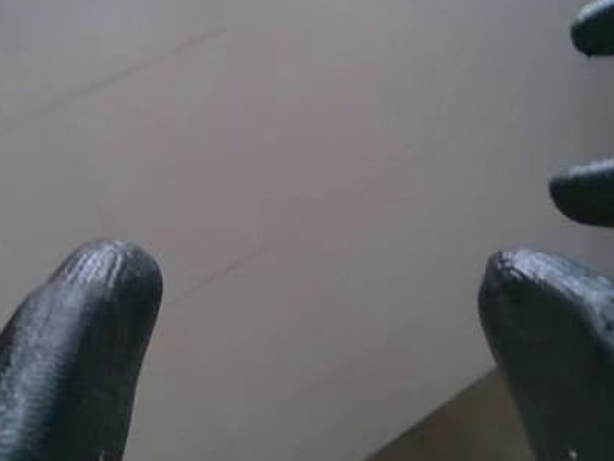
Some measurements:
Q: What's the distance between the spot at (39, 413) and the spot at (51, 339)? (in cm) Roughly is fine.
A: About 1 cm
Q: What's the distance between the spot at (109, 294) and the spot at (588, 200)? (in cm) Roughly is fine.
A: About 12 cm
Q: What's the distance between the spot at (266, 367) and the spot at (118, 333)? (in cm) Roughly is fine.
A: About 77 cm
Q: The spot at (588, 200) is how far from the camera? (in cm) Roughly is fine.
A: About 16 cm
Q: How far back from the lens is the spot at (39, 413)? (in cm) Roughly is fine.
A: About 6 cm
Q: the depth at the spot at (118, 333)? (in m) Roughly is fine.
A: About 0.08 m
